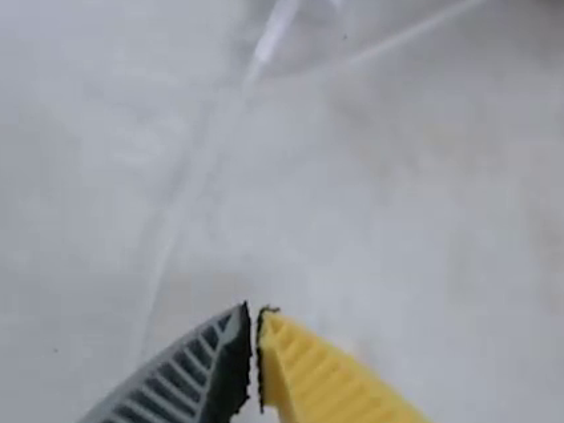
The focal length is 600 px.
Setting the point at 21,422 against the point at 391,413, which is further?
the point at 21,422

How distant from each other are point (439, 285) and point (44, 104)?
0.389ft

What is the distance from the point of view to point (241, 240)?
0.16 m

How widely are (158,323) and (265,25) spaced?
8.4 centimetres

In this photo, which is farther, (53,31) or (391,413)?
(53,31)

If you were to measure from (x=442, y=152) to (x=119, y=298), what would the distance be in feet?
0.31

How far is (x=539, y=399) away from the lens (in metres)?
0.14

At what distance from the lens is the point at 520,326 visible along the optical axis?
144 mm

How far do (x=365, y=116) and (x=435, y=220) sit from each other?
32mm

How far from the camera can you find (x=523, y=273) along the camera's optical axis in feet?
0.47

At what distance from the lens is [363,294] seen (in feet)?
0.50

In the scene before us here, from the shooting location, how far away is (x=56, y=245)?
0.17 meters

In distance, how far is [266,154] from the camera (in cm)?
15.9

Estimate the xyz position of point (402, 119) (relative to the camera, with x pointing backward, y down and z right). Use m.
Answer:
(-0.153, -0.023, 0.031)

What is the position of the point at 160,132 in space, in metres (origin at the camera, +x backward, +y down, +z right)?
(-0.165, -0.021, -0.033)

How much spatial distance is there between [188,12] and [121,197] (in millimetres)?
53

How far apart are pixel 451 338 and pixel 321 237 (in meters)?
0.04

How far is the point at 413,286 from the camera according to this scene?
0.15 m

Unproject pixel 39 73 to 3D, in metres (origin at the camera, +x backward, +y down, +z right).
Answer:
(-0.172, -0.039, -0.068)

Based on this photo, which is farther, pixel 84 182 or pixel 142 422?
pixel 84 182

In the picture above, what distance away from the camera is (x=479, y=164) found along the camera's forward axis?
0.487ft
